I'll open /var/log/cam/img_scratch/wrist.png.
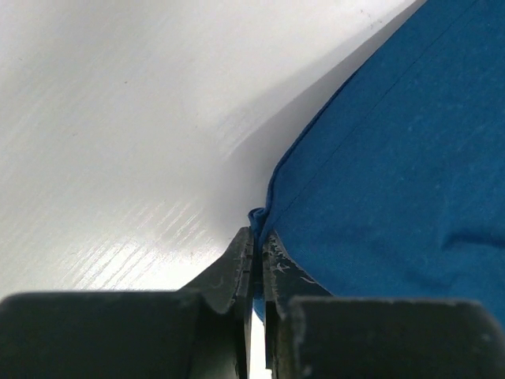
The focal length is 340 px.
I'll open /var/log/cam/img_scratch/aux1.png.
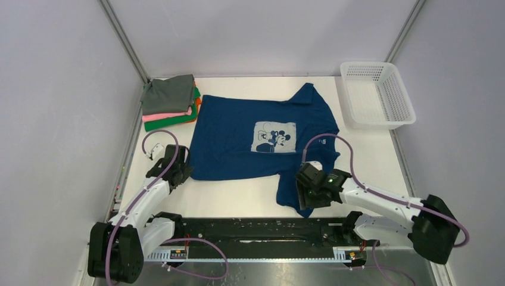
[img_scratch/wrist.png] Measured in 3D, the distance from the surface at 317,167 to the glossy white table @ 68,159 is 0.119 metres.
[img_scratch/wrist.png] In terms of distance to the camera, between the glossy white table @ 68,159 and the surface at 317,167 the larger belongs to the surface at 317,167.
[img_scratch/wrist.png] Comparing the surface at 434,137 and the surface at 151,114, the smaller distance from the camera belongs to the surface at 151,114.
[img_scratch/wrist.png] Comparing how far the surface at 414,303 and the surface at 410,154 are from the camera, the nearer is the surface at 414,303.
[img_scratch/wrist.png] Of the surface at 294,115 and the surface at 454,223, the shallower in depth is the surface at 294,115.
